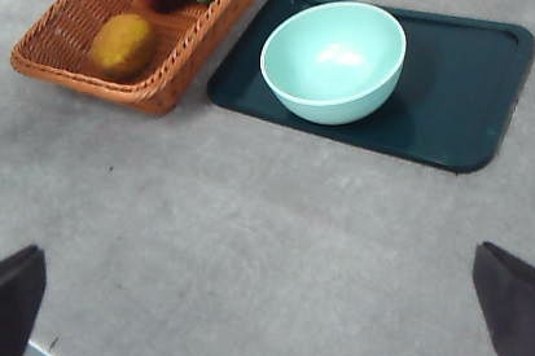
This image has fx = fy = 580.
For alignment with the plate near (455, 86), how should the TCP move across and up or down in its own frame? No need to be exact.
17 centimetres to the right, 8 centimetres down.
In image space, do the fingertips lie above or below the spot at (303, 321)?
Above.
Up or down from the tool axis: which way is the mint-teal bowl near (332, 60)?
Down.
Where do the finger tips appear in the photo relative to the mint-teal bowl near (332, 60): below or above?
Below.
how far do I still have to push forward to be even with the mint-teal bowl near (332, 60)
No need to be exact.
~41 centimetres.
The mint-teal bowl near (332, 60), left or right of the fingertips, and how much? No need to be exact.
7 centimetres to the right.
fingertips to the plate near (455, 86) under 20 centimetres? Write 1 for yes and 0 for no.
0
